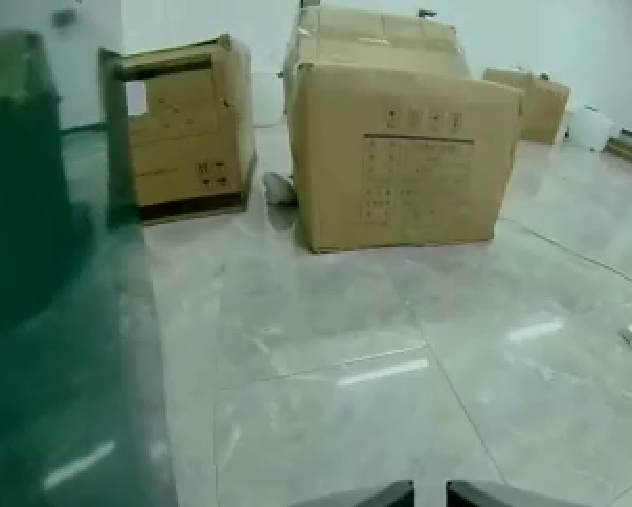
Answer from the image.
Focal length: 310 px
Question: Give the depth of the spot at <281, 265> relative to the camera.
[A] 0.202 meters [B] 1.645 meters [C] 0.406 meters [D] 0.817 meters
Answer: [D] 0.817 meters

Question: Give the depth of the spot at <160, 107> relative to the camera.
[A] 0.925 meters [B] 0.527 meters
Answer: [A] 0.925 meters

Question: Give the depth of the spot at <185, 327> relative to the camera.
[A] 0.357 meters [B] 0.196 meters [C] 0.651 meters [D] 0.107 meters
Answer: [C] 0.651 meters

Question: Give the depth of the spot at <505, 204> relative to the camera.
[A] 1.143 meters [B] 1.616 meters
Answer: [A] 1.143 meters

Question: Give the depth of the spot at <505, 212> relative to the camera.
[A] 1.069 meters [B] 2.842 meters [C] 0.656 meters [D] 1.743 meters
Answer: [A] 1.069 meters

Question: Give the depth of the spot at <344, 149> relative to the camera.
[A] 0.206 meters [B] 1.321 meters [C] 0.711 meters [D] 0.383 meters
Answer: [C] 0.711 meters

